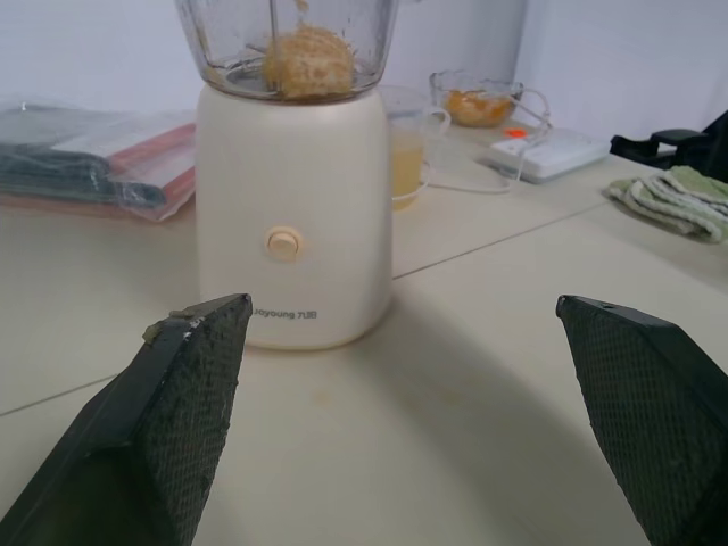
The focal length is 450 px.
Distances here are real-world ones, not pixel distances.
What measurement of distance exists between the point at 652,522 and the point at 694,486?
0.039 ft

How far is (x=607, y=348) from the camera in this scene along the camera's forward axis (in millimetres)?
82

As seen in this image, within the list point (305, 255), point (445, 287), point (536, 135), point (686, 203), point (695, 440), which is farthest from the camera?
point (536, 135)

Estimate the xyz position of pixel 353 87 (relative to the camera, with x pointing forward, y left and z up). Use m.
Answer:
(0.232, 0.008, 0.096)

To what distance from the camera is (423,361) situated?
286 mm

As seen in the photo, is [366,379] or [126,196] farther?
[126,196]

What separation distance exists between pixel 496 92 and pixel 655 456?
787mm

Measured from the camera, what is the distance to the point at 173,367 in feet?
0.210

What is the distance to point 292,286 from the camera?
0.262 m

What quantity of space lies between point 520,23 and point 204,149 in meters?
0.967

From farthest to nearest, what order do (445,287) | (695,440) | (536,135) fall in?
(536,135), (445,287), (695,440)

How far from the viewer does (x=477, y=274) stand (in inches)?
14.91

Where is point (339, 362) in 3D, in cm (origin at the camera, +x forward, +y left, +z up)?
(28.2, 1.8, -5.6)

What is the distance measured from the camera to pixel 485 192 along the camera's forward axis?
527 mm

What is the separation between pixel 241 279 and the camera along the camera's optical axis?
0.866 feet

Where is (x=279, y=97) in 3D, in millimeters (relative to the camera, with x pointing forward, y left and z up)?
(225, 44, 88)

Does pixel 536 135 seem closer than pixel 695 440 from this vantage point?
No

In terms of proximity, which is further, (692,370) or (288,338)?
(288,338)

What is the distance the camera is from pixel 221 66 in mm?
225

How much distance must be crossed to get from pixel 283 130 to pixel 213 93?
4.9 centimetres

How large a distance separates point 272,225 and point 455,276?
0.182 m

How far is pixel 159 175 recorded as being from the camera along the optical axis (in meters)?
0.411

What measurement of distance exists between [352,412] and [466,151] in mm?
489
